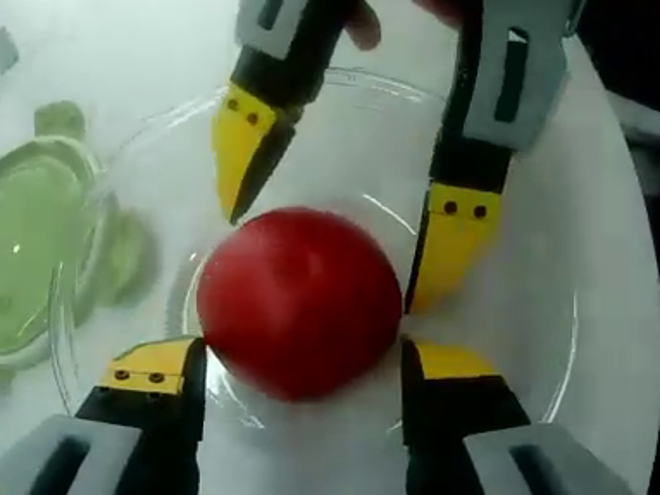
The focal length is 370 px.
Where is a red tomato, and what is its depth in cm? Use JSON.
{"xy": [300, 294], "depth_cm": 10.0}
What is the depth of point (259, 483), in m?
0.12
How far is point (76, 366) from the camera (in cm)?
14.1
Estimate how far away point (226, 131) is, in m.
0.12
